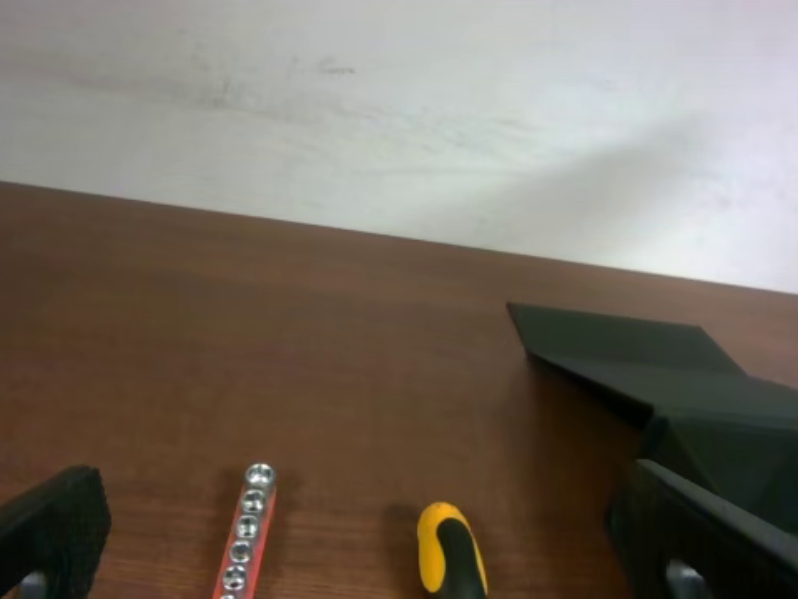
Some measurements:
- offset from gripper axis to the yellow-handled screwdriver: 3.9 centimeters right; 13.9 centimeters down
- forward gap from the gripper tips along the gripper's axis to the yellow-handled screwdriver: 9.6 centimeters
